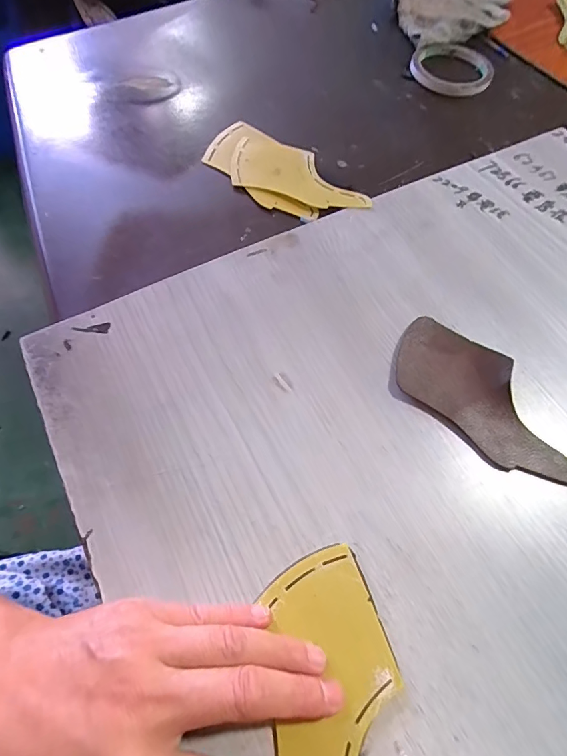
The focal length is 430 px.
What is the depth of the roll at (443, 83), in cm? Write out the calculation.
Edges: (409, 69), (494, 72)
True size ≈ 9.9 cm
Apparent size = sqrt((494 - 409)^2 + (72 - 69)^2) = 85 px
Distance = focal length * true size / apparent size = 430 * 9.9 / 85 = 50.1 cm
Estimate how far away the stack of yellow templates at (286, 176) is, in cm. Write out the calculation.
Edges: (239, 121), (361, 208)
True size ≈ 14.1 cm
Apparent size = sqrt((361 - 239)^2 + (208 - 121)^2) = 150 px
Distance = focal length * true size / apparent size = 430 * 14.1 / 150 = 40.4 cm
